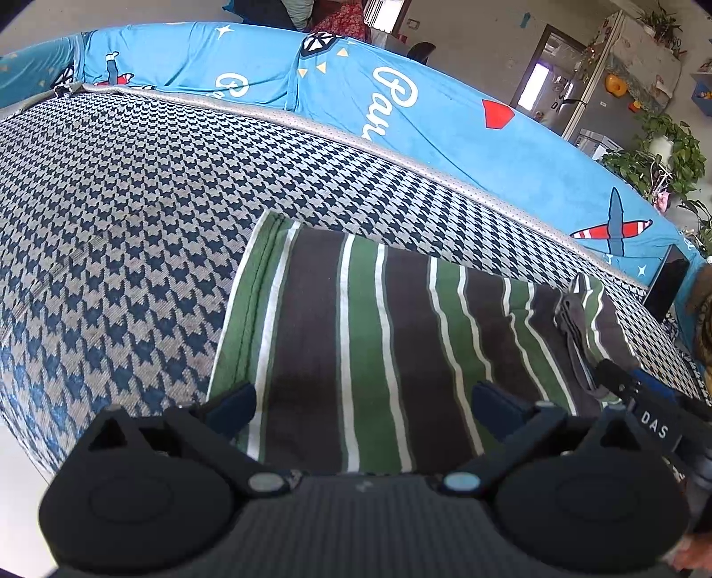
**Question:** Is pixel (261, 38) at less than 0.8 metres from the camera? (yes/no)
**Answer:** yes

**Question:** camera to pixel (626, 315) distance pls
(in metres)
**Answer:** Pixel (626, 315) sits 0.395 metres from the camera.

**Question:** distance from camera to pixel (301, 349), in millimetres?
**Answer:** The z-distance from the camera to pixel (301, 349) is 190 millimetres.

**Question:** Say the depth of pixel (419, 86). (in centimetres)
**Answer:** Seen from the camera, pixel (419, 86) lies at a depth of 45.1 centimetres.

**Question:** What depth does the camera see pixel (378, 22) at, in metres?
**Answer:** The z-distance from the camera to pixel (378, 22) is 3.291 metres.

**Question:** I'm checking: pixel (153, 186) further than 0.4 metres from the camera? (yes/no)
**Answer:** no

